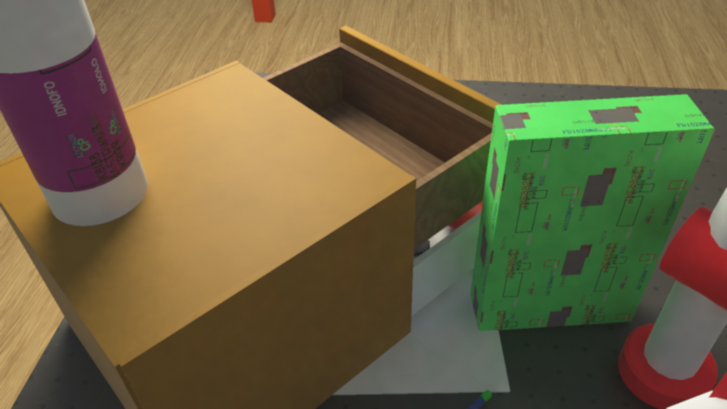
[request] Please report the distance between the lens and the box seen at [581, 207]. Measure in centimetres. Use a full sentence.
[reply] The camera is separated from the box seen at [581, 207] by 61.7 centimetres.
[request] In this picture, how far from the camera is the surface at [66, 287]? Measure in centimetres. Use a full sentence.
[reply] The surface at [66, 287] lies at roughly 50.1 centimetres from the camera.
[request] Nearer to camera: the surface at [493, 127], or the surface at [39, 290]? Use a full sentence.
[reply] Comparing the surface at [493, 127] and the surface at [39, 290], the smaller distance from the camera belongs to the surface at [493, 127].
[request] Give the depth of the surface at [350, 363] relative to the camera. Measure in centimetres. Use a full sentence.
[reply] The estimated depth of the surface at [350, 363] from the camera is 68.6 centimetres.
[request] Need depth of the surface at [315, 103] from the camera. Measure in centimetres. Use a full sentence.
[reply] From where the picture was taken, the surface at [315, 103] is about 85.9 centimetres away.
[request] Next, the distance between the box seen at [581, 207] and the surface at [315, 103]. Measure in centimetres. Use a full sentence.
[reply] Measured in 3D, the distance from the box seen at [581, 207] to the surface at [315, 103] is 39.9 centimetres.
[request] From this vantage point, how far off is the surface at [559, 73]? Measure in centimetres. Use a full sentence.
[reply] Along the camera's viewing axis, the surface at [559, 73] is 256.2 centimetres out.
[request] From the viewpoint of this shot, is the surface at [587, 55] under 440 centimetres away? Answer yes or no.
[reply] yes
